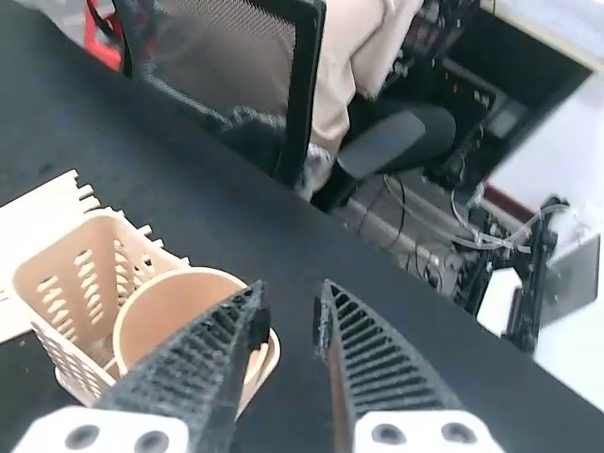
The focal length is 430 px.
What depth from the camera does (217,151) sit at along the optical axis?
0.529 meters

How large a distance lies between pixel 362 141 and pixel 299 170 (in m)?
0.146

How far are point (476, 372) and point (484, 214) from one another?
40.34 inches

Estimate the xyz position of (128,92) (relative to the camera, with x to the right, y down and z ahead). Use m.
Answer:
(-0.213, -0.163, 0.546)

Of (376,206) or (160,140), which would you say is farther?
(376,206)

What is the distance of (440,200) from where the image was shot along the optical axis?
4.595 feet

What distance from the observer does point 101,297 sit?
327mm

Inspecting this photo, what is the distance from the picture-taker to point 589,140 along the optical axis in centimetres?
141.9

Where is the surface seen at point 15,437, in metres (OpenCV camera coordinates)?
(-0.209, 0.161, 0.316)

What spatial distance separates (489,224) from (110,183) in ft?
3.909

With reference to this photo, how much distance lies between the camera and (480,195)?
1404 millimetres

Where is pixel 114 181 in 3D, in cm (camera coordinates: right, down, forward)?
(-19.7, -4.2, 46.5)

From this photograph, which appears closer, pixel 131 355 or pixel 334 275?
pixel 131 355

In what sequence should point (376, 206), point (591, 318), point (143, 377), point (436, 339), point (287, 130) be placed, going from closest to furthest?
point (143, 377) → point (436, 339) → point (287, 130) → point (591, 318) → point (376, 206)

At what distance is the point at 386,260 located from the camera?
50.2 centimetres

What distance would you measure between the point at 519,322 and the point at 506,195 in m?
0.698

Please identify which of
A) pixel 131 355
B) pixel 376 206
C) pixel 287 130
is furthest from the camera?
pixel 376 206

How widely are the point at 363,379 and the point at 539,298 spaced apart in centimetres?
110.8

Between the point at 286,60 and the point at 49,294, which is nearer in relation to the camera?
the point at 49,294

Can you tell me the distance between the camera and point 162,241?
1.441ft

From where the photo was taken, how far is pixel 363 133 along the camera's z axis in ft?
2.467

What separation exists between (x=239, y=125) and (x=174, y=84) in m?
0.110

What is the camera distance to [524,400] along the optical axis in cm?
44.5
